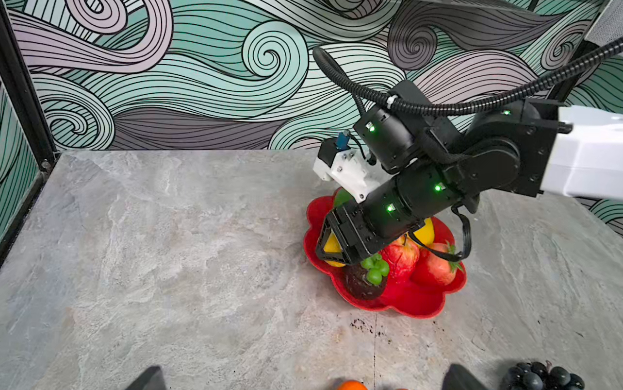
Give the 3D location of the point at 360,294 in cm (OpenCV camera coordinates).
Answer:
(6.8, 13.0, 45.9)

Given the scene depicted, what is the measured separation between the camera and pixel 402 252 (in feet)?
1.564

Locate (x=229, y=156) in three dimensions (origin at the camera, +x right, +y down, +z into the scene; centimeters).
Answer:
(-17.7, -7.7, 69.7)

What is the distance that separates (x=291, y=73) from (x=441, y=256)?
452 millimetres

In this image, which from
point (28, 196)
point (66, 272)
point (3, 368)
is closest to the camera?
point (3, 368)

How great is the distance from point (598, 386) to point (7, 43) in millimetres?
987

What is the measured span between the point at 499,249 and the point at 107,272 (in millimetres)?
656

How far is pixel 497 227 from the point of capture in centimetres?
66.5

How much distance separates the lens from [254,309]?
45.0 cm

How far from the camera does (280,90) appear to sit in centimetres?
70.6

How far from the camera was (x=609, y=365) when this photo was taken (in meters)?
0.476

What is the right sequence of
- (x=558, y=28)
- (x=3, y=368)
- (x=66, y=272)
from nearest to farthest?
(x=3, y=368) < (x=66, y=272) < (x=558, y=28)

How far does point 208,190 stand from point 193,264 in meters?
0.164

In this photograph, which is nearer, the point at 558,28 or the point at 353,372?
the point at 353,372

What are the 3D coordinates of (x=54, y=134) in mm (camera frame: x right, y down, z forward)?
(-512, -113, 636)

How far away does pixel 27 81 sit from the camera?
0.559 m

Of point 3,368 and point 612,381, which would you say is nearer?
point 3,368

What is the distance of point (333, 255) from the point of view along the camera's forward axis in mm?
428

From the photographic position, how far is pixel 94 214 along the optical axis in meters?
0.525

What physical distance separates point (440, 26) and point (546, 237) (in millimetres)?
463

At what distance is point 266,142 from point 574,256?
66.4 cm

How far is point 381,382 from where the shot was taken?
0.406 m

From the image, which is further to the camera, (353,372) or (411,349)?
(411,349)
